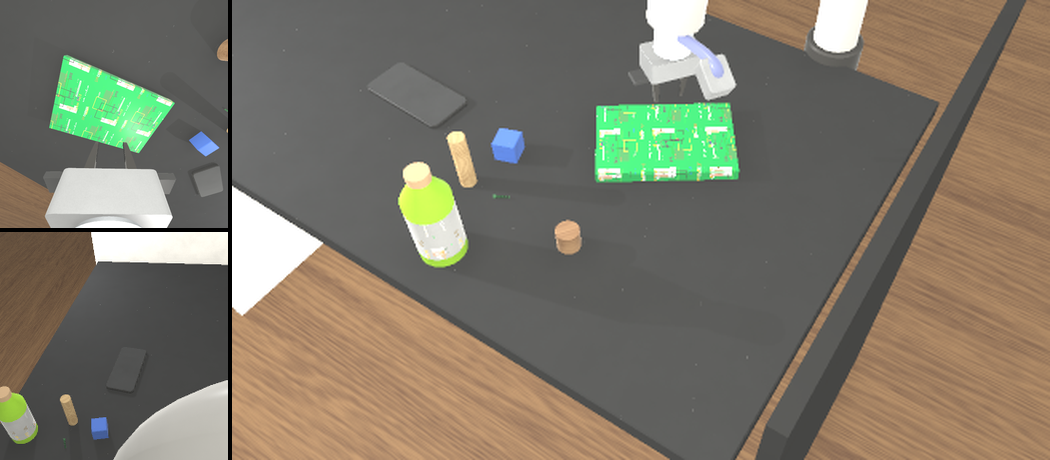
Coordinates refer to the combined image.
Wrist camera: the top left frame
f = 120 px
the surface at (21, 164) range from camera - 295 millimetres
distance the book seen at (105, 107) to the phone seen at (208, 180) - 390 millimetres
the surface at (187, 180) camera distance - 362 millimetres
est. distance the surface at (21, 164) to the surface at (130, 145) - 276 millimetres
distance camera to the book seen at (105, 107) - 209 millimetres
